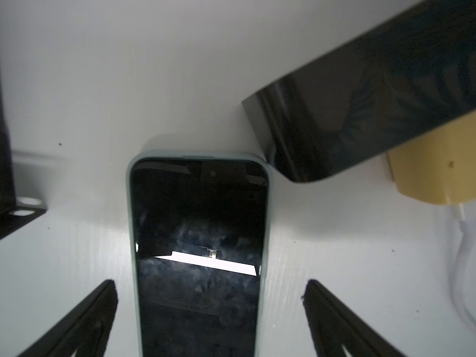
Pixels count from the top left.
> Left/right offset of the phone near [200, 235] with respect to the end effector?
0.6 centimetres left.
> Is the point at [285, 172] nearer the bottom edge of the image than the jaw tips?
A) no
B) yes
A
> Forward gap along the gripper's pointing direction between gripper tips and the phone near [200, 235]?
1.9 centimetres.
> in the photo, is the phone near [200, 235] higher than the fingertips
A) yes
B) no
A
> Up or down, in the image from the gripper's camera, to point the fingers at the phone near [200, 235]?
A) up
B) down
A
